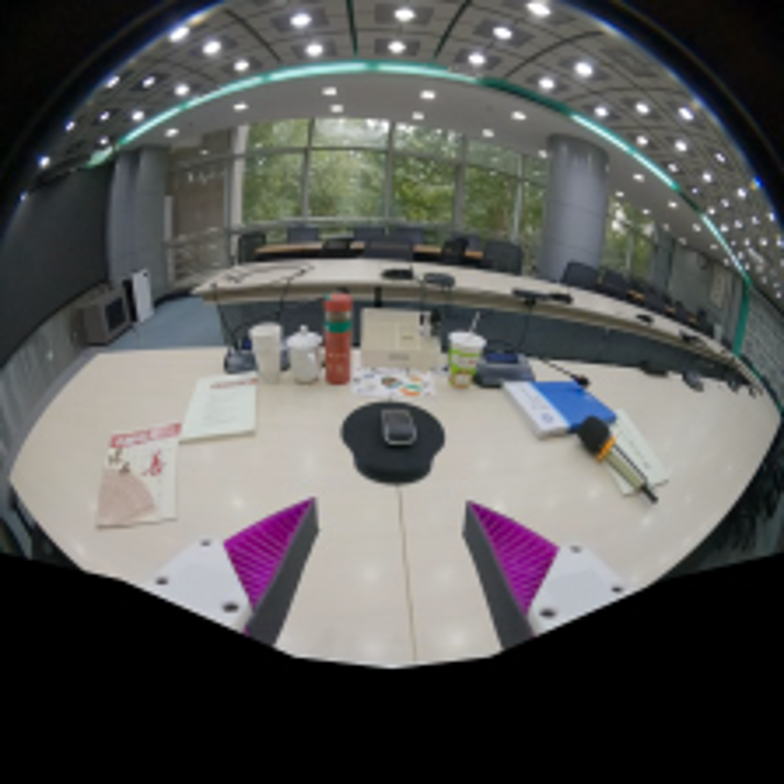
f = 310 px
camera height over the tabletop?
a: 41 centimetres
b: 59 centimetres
a: 41 centimetres
